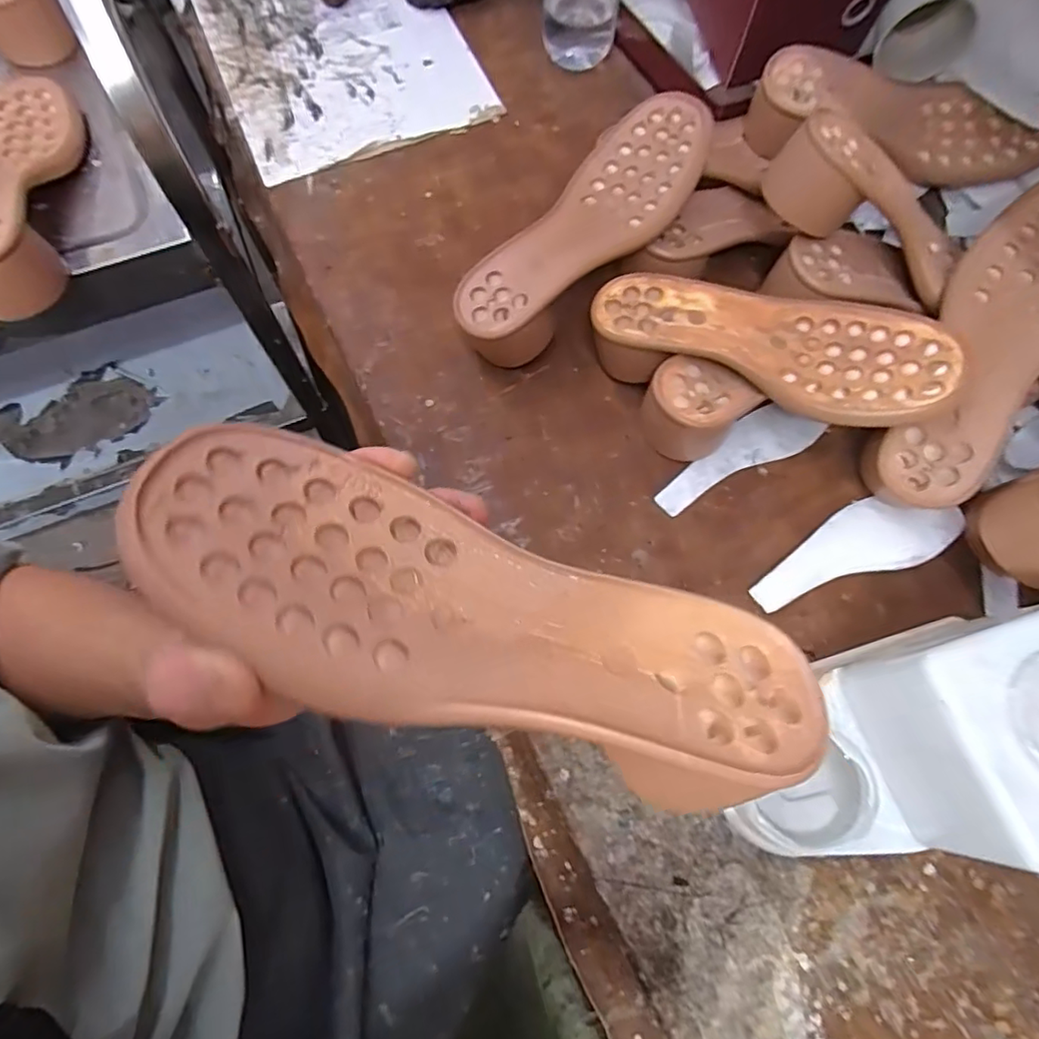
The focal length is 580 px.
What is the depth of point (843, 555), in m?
0.404
